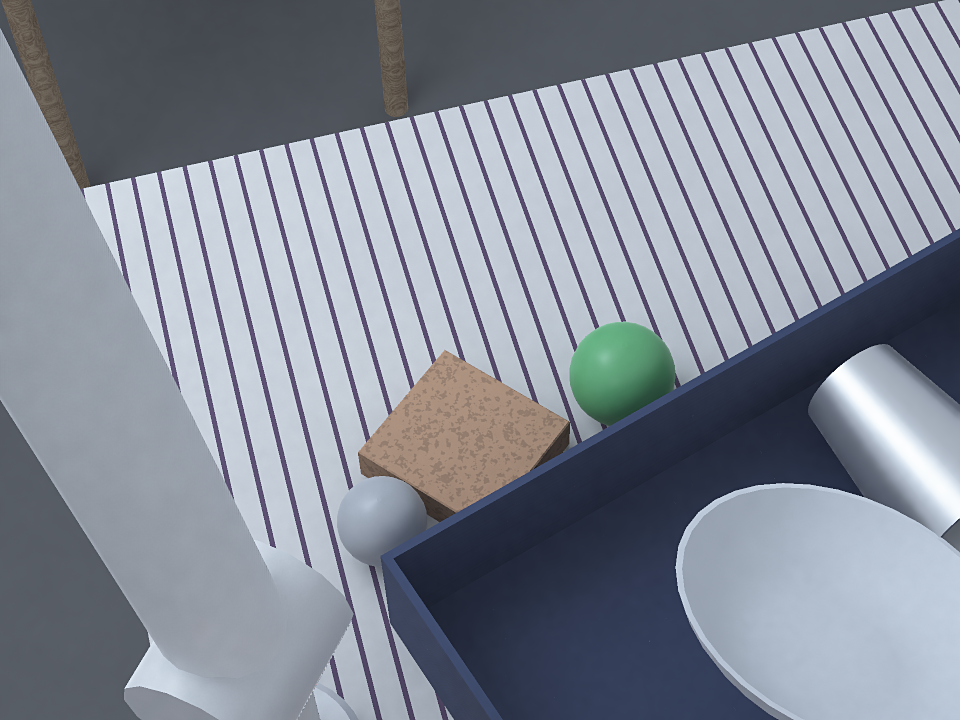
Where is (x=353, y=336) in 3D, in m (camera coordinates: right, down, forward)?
(-0.071, -0.013, 1.005)

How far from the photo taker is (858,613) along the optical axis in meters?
0.844

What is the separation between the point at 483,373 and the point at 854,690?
27.0 cm

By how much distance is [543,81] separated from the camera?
6.943ft

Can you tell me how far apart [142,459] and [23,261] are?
103 mm

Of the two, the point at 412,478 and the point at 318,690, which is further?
the point at 412,478

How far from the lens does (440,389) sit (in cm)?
95.5

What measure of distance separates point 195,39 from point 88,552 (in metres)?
0.699

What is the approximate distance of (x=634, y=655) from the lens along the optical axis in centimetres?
89.1

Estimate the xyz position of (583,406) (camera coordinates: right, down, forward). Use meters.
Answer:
(0.055, 0.025, 0.945)

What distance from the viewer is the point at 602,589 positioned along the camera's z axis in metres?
0.912

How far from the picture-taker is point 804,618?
83.3 cm

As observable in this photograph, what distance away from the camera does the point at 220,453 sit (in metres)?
0.964

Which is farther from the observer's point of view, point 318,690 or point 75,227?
point 318,690

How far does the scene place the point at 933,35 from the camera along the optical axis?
3.682ft

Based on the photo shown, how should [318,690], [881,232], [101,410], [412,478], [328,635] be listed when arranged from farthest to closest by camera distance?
1. [881,232]
2. [412,478]
3. [318,690]
4. [328,635]
5. [101,410]

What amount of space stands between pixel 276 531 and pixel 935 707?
34.7 centimetres
